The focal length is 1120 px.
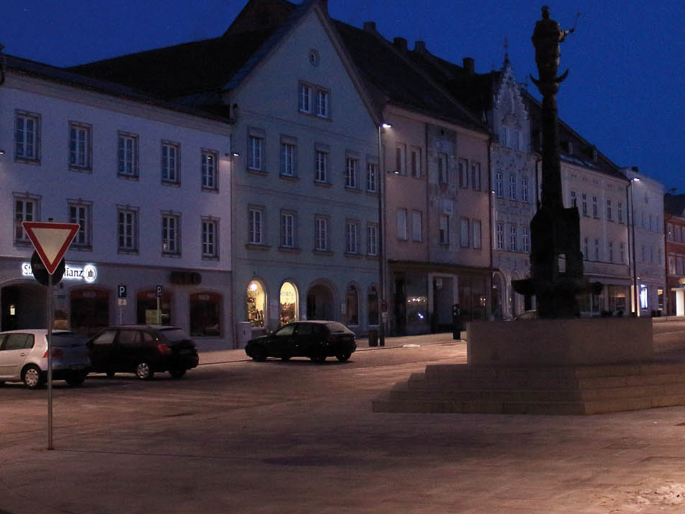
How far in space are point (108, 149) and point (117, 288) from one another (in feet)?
16.8

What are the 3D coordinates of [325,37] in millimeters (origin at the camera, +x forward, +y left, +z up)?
(53511, 778, 10400)

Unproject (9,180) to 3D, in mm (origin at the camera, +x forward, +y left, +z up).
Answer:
(38668, 10983, 2531)

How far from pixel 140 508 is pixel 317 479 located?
6.28ft

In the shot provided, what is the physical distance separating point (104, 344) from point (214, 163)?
53.4 feet

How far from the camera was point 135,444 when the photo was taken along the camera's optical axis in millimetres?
15466

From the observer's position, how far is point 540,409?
16.7m

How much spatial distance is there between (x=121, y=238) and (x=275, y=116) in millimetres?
10688

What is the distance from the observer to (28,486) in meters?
11.6

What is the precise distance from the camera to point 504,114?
224ft

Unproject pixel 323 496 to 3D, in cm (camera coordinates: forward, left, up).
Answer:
(1005, 17, -214)

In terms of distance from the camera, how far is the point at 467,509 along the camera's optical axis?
8.92 meters

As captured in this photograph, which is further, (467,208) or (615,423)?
(467,208)

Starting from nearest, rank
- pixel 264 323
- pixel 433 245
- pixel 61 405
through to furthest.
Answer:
pixel 61 405 → pixel 264 323 → pixel 433 245

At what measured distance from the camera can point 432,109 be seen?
201ft

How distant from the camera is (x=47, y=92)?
40.1 metres

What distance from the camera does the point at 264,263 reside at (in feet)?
162

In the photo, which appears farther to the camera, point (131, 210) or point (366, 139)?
point (366, 139)

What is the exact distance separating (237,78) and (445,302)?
19.9m

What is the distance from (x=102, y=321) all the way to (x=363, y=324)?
55.9 ft

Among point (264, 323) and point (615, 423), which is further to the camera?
point (264, 323)

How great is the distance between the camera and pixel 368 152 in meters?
56.2

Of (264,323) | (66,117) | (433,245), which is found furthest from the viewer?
(433,245)
